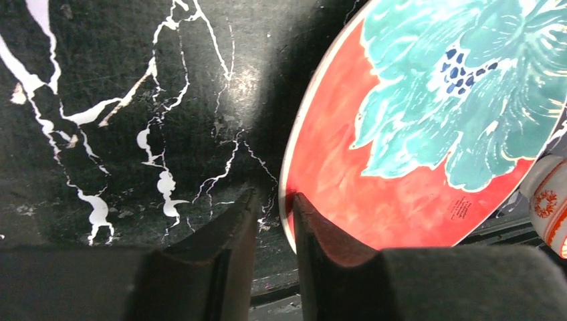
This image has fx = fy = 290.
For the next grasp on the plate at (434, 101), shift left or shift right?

Right

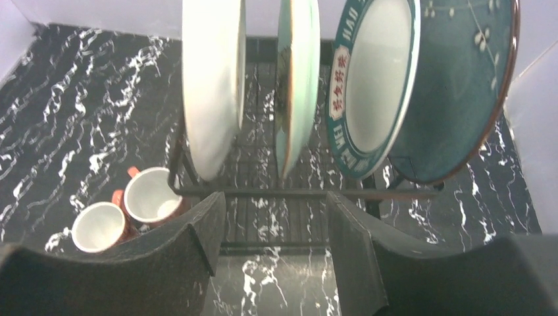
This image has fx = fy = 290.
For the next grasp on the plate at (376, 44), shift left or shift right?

Right

